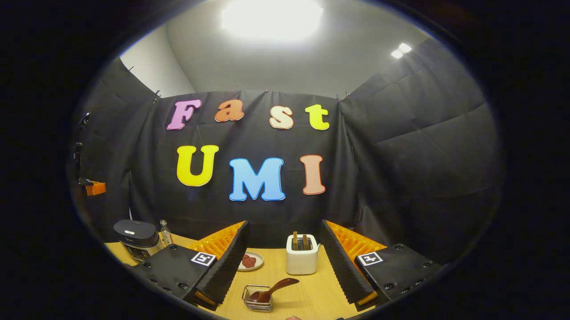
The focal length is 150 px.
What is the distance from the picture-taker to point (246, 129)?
3.430 ft

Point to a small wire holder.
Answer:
(257, 298)

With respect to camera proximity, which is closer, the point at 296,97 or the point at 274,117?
the point at 274,117

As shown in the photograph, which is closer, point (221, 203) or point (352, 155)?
point (221, 203)

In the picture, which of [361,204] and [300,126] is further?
[300,126]

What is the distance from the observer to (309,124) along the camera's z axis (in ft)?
3.890

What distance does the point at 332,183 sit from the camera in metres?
1.051

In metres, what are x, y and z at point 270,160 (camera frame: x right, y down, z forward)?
(-0.111, -0.018, 1.012)

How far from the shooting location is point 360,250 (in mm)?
78

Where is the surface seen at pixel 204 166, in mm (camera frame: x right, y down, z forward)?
(-569, 35, 881)

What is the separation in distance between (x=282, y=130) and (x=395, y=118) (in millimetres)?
839

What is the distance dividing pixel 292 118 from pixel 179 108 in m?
1.094

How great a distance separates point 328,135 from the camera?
1.187 m

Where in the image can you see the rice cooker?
(136, 240)

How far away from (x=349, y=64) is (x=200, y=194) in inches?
124.47

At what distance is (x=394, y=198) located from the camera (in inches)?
24.72

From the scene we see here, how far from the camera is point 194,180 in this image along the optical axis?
842mm

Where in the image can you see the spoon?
(272, 290)

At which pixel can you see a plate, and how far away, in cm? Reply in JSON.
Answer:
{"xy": [259, 261], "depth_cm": 52.9}

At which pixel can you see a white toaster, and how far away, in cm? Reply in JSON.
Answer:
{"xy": [303, 260], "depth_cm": 41.1}

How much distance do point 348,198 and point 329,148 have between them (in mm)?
483

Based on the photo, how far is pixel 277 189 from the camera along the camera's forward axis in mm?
964
